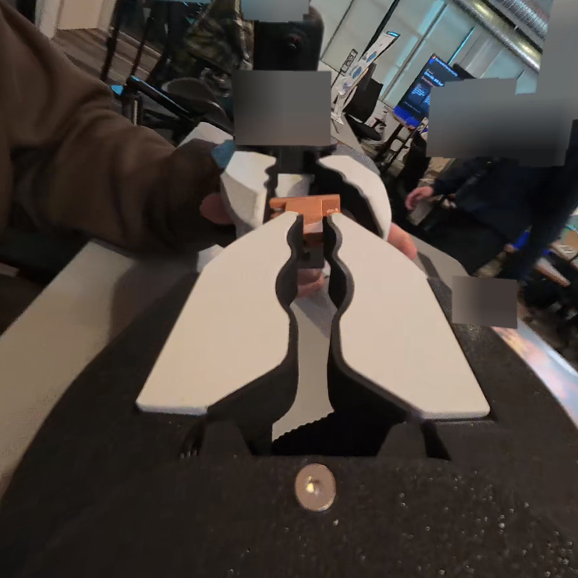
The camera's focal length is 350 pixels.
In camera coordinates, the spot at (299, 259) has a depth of 132 mm.
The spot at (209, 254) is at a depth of 438 mm.
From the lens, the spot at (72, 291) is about 313 mm away.
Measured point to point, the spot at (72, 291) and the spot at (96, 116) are 182 mm apart.
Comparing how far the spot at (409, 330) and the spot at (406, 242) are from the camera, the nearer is the spot at (409, 330).
